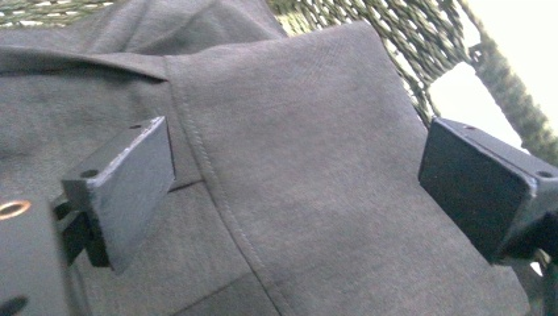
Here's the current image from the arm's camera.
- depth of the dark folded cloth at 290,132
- ~149 mm
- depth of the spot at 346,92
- ~161 mm
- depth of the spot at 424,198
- ~151 mm
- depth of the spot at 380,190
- ~152 mm
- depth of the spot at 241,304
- ~127 mm
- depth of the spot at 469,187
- ~74 mm
